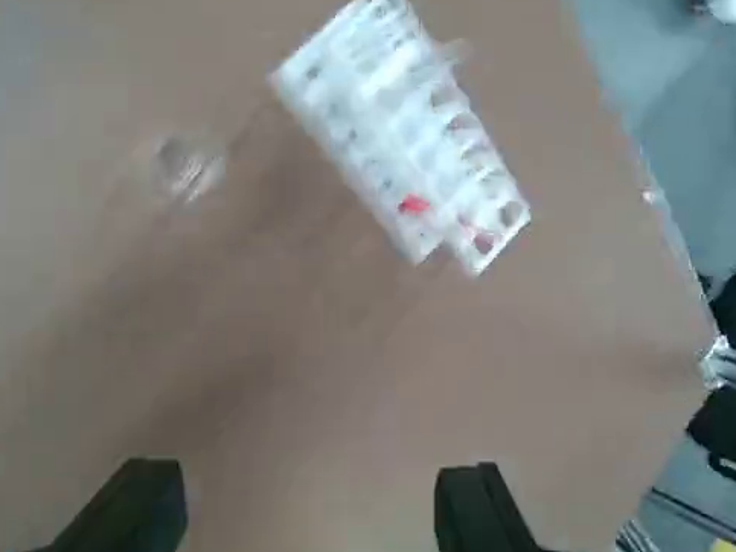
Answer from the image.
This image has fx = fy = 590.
* **which farther the spot at (482,397) vs the spot at (660,368):** spot at (660,368)
* **which farther the spot at (558,510) vs the spot at (209,497):** spot at (558,510)
* **the spot at (572,435) compared to the spot at (729,203), nearer:** spot at (572,435)
* **the spot at (604,259) depth value (cm):** 71.3
